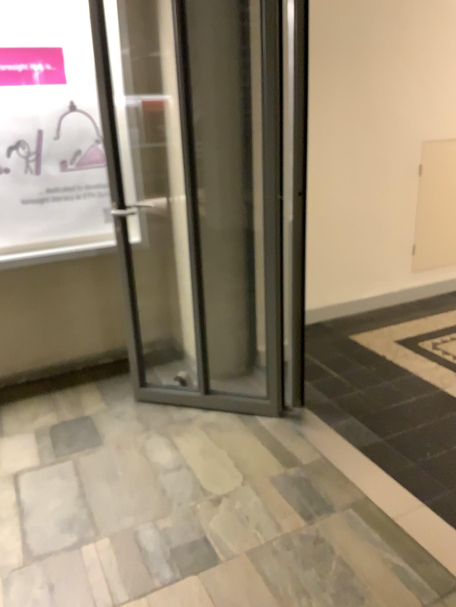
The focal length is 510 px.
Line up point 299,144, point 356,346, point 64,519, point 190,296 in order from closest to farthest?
1. point 64,519
2. point 299,144
3. point 190,296
4. point 356,346

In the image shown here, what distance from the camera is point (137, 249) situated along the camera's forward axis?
3.15m

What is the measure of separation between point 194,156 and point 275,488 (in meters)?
1.62

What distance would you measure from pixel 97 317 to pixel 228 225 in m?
1.09

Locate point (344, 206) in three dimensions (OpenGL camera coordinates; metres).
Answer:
(0.83, 0.64, -3.64)

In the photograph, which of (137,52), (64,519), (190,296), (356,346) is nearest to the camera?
(64,519)

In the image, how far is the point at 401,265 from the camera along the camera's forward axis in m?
4.04

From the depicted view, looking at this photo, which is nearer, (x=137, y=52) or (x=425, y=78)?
(x=137, y=52)

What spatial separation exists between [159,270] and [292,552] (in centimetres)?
195

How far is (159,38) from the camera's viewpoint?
8.87 feet

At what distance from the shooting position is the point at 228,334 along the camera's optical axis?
9.41 ft

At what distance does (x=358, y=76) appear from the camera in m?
3.38

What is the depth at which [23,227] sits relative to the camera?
282 cm

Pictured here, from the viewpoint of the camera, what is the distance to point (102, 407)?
9.10 feet

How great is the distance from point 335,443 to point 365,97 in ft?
7.66

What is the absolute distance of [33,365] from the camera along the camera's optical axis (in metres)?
3.10

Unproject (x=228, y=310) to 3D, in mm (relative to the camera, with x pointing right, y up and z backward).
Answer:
(5, -76, -2822)

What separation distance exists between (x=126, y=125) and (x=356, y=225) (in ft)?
6.40

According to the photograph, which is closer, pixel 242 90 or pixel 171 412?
pixel 242 90

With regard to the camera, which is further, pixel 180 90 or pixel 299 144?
pixel 180 90

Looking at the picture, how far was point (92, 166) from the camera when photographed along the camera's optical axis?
291 centimetres

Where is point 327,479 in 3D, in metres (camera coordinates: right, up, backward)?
(0.42, -0.76, -2.14)

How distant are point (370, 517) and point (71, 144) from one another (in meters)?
2.34
